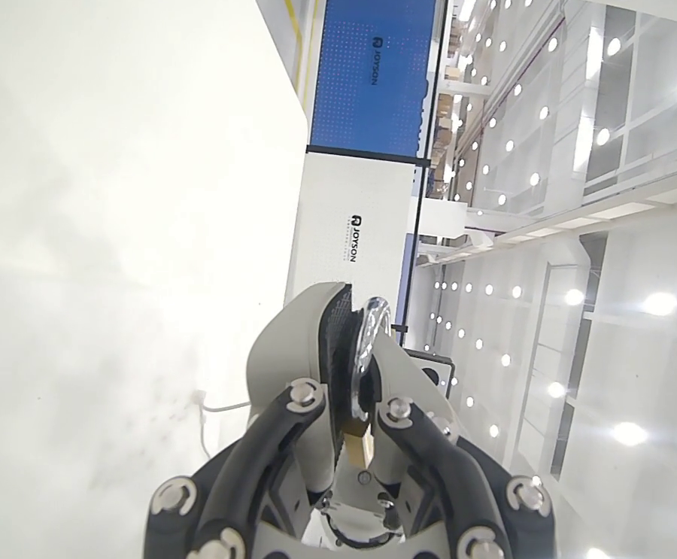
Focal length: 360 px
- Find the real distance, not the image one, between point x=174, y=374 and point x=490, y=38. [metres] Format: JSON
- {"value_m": 9.5}
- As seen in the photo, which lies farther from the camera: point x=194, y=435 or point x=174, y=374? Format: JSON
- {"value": "point x=194, y=435"}
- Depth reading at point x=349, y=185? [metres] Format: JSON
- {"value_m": 3.1}
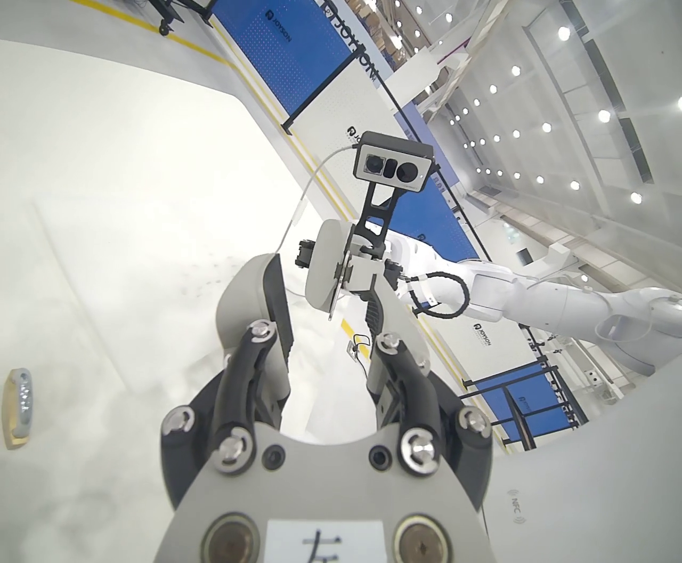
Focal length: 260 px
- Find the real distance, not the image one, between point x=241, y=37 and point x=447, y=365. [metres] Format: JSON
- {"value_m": 4.9}
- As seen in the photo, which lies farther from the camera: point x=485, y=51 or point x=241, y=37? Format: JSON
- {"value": "point x=485, y=51"}
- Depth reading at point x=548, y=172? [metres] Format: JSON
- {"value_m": 5.9}
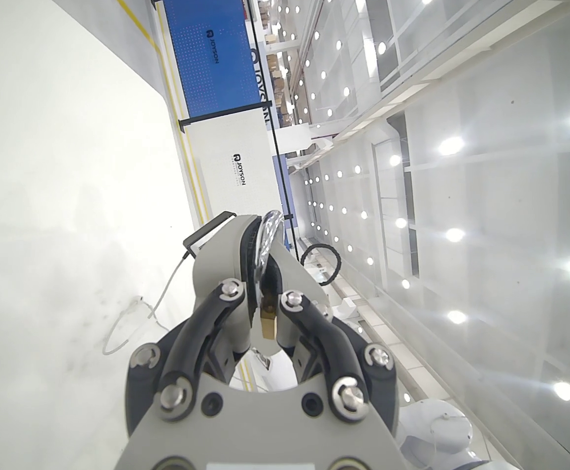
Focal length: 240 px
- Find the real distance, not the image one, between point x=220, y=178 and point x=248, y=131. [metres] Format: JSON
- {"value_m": 0.7}
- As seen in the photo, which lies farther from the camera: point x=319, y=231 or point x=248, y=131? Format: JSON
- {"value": "point x=319, y=231"}
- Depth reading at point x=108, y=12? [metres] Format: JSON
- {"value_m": 1.5}
